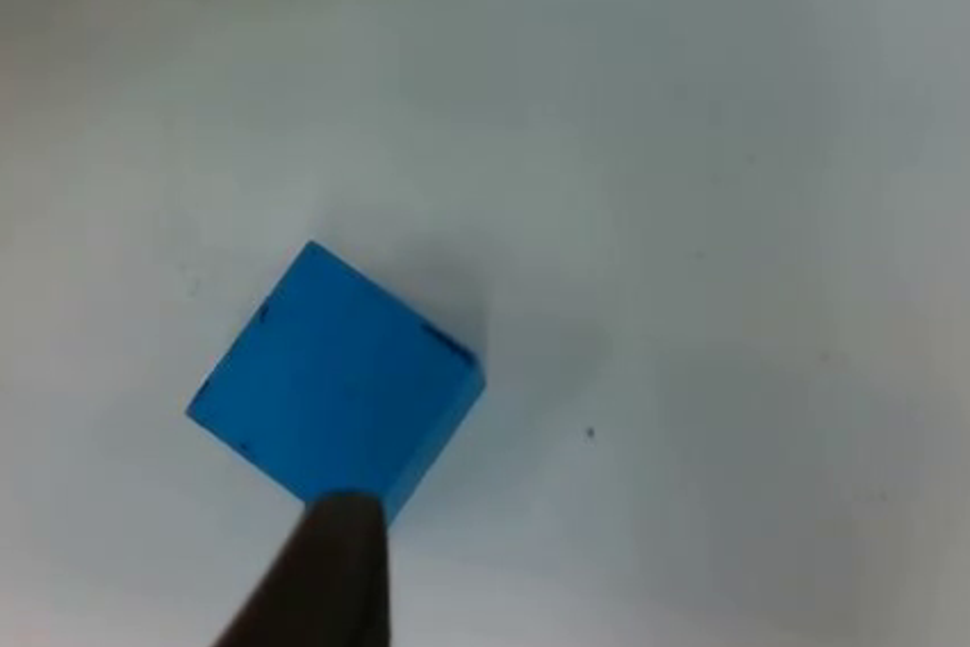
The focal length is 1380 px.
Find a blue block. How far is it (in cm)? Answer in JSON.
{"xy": [338, 390], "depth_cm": 32.5}
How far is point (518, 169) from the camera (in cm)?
38.0
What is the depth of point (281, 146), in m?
0.387
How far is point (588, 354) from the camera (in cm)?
36.5
